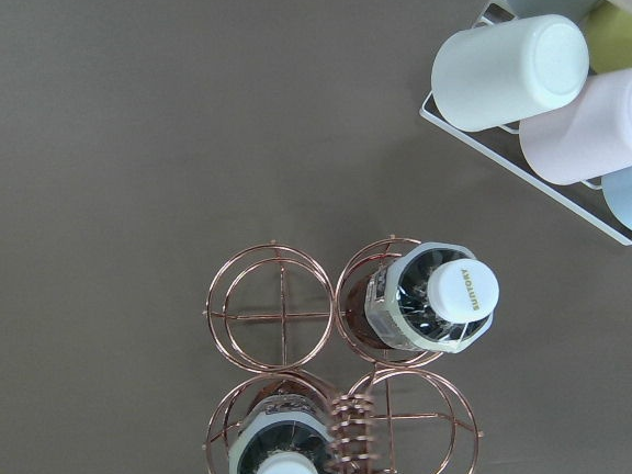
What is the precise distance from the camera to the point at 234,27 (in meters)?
0.480

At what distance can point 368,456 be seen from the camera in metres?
0.243

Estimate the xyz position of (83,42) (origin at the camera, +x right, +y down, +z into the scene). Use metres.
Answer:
(-0.219, -0.184, 0.480)

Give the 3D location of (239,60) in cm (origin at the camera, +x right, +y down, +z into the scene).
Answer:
(-7.2, -16.5, 47.8)

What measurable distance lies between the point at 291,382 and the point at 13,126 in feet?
1.141

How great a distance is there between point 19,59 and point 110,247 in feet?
0.654

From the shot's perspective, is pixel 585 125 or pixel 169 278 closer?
pixel 585 125

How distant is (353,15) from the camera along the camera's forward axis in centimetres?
48.0

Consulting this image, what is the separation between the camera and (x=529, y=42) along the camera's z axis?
0.310 metres

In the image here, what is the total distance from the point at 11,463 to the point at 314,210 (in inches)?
13.89

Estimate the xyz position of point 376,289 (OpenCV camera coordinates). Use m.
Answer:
(0.042, 0.036, 0.351)

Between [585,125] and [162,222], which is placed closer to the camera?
[585,125]

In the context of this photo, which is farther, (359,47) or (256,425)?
(359,47)

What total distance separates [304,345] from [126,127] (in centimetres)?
25.9

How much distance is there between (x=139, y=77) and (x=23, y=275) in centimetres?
21.2

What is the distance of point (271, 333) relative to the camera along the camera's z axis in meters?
0.462

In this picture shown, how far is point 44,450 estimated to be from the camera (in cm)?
45.5

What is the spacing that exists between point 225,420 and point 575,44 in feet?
1.288

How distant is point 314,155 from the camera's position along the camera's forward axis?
0.472 m

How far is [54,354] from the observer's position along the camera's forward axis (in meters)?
0.460

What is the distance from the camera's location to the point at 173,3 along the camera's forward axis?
1.581ft
